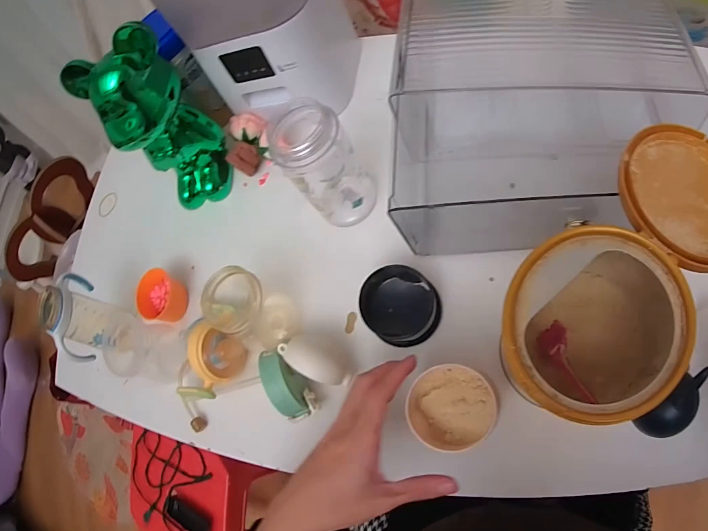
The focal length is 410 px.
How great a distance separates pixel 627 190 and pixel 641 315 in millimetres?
122

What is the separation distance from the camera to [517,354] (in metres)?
0.228

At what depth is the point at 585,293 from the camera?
0.323 m

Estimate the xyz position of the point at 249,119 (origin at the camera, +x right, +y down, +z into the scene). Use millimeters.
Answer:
(-144, -184, 504)

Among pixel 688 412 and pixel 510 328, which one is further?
pixel 688 412

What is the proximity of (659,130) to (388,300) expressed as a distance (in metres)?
0.296

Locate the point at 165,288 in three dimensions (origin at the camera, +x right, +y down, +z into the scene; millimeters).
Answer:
(-243, 31, 490)

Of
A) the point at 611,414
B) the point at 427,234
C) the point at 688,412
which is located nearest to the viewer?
the point at 611,414

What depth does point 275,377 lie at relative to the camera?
36.5cm

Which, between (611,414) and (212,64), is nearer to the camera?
(611,414)

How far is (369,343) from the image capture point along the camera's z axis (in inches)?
16.53

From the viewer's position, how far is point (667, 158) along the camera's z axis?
0.816 feet

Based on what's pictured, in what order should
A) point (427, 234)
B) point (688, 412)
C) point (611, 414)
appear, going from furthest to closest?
point (427, 234) > point (688, 412) > point (611, 414)

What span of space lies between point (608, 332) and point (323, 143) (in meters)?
0.294

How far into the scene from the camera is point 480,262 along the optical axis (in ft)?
1.321

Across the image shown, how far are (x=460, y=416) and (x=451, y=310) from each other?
12.3 cm

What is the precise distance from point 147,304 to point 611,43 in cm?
66.2

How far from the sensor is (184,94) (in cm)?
51.2

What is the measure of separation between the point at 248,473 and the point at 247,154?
55.2 centimetres

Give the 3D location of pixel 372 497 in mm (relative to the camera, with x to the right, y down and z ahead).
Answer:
(4, 168, 268)

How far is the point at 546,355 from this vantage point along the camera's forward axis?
31.3 cm

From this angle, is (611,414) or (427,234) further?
(427,234)

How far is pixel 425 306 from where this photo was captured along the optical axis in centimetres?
40.2
